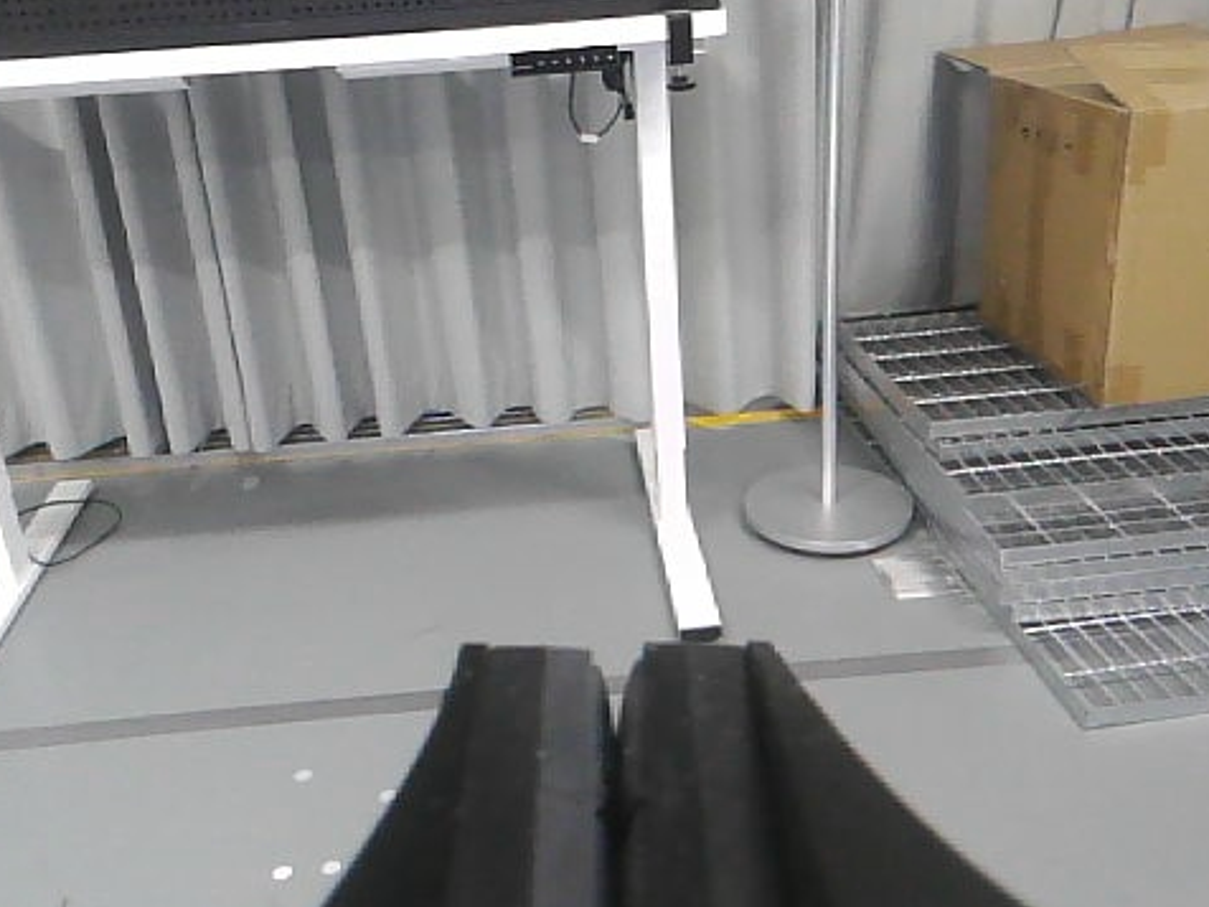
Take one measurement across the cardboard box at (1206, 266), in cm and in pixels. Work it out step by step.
True span: about 52.9 cm
Endpoints: (1206, 41), (1206, 392)
Apparent span = 392 - 41 = 351 px
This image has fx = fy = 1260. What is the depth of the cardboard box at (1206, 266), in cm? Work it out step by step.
Depth = focal length * true span / apparent span = 1260 * 52.9 / 351 = 189.9 cm
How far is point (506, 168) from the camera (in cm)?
224.2
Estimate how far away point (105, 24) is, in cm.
143.5
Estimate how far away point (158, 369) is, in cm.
229.5
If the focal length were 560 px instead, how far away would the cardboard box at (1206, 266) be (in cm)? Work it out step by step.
Depth = focal length * true span / apparent span = 560 * 52.9 / 351 = 84.4 cm
